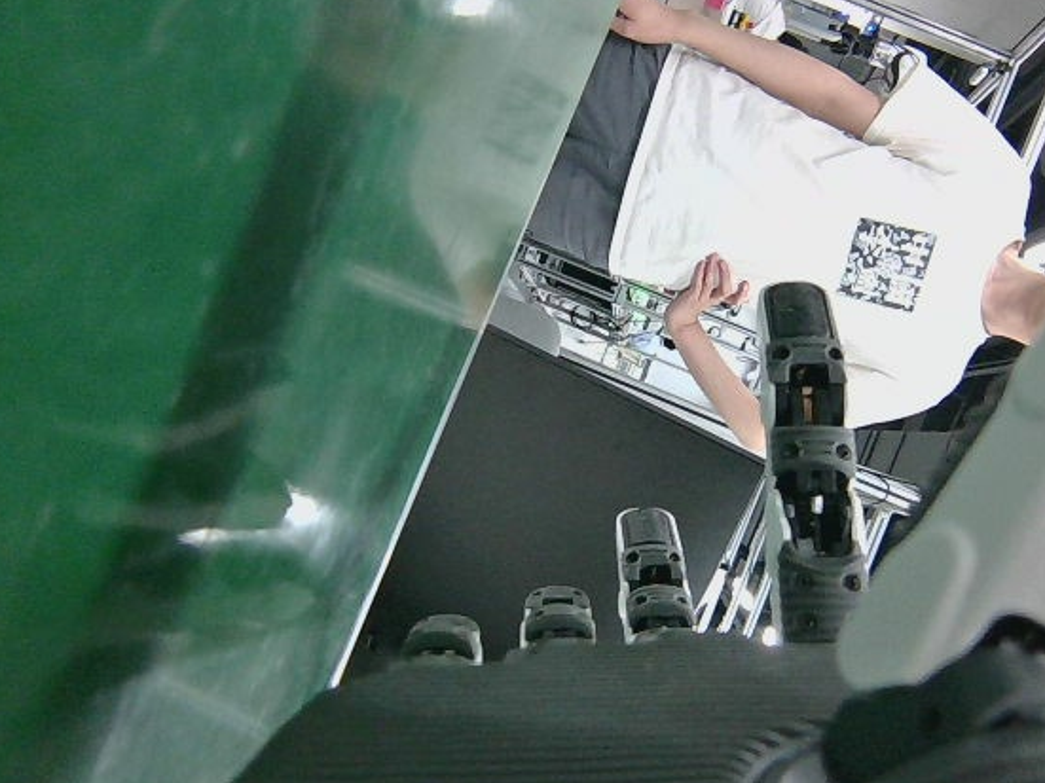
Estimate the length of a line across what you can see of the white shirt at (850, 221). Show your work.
True size ≈ 56.3 cm
Opposite edges: (655, 94), (980, 305)
Size in pixels = sqrt((980 - 655)^2 + (305 - 94)^2) = 387 px
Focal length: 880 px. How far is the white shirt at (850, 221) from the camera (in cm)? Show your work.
Distance from the camera = focal length * true size / size in pixels = 880 * 56.3 / 387 = 128.0 cm
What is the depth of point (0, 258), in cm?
6.7
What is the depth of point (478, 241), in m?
0.207
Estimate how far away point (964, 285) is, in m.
1.221
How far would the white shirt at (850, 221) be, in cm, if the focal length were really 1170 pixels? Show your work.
Distance from the camera = focal length * true size / size in pixels = 1170 * 56.3 / 387 = 170.2 cm
